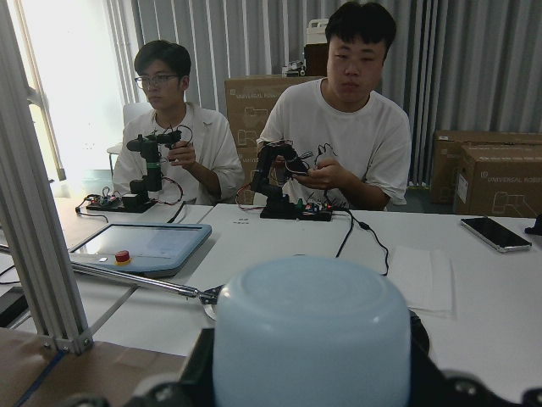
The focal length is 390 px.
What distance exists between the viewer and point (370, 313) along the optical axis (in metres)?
0.106

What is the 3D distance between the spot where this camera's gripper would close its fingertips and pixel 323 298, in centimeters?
5.6

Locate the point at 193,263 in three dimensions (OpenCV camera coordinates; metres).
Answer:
(-0.179, 0.134, 0.887)

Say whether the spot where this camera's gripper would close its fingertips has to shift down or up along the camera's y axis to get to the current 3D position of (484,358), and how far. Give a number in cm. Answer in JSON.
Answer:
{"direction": "down", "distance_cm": 17.6}

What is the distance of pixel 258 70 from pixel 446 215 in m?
2.470

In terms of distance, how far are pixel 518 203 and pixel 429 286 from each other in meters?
2.032

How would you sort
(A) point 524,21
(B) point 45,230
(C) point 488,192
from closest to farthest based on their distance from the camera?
(B) point 45,230 < (C) point 488,192 < (A) point 524,21

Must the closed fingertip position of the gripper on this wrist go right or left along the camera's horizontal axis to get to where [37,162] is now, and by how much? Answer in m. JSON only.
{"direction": "left", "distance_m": 0.275}

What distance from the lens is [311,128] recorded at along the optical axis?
138.3cm

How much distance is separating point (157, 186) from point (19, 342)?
2.229 ft

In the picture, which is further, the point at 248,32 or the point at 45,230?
the point at 248,32

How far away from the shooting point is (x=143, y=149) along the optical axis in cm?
115.1

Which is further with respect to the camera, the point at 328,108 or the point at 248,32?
the point at 248,32

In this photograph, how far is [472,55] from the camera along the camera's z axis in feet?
9.487

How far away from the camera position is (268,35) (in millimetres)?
3050

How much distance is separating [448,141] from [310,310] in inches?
119.50

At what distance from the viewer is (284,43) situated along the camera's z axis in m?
3.070

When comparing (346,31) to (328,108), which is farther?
(328,108)

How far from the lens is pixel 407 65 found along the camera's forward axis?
118.07 inches

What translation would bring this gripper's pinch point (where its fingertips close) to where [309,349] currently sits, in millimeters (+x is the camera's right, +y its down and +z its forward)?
(-3, -22, -63)

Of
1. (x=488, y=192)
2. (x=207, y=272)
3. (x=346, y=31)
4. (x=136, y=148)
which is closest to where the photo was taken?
(x=207, y=272)

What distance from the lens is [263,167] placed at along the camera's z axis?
1143 millimetres

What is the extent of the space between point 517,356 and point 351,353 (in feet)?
2.083

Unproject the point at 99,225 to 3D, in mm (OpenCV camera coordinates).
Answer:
(-483, 63, 1098)

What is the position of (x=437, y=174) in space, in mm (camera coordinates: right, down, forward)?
(1226, -218, 2937)

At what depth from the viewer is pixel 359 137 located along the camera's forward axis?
4.442ft

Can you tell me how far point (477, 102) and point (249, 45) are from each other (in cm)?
181.7
